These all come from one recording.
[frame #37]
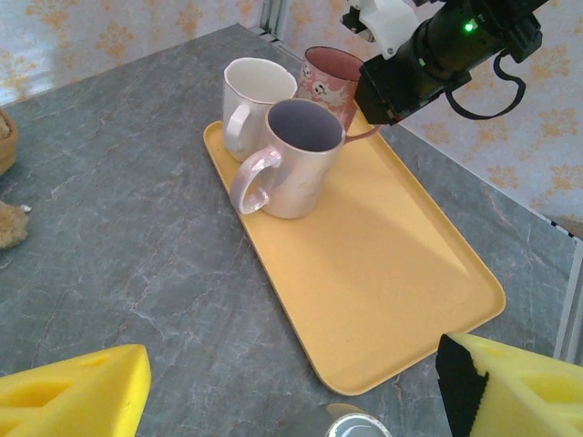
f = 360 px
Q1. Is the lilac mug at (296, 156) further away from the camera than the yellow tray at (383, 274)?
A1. no

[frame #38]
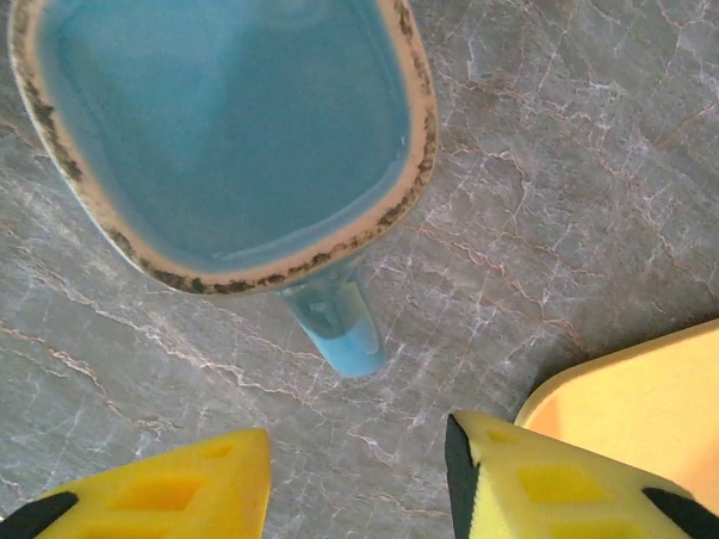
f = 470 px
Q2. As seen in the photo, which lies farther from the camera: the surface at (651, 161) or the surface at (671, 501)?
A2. the surface at (651, 161)

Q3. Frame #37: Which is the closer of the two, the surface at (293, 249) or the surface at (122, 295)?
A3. the surface at (122, 295)

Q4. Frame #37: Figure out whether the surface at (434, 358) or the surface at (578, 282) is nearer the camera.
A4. the surface at (434, 358)

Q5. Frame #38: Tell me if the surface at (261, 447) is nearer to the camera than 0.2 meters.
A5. yes

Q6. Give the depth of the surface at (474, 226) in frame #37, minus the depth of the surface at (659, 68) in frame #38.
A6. 0.335 meters

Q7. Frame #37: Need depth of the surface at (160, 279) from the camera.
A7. 0.362 meters

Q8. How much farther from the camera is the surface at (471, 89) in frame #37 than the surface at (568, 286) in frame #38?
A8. 0.398 meters

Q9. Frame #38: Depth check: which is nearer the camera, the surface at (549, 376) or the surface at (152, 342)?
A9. the surface at (152, 342)

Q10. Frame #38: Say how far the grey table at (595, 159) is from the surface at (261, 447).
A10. 0.165 meters

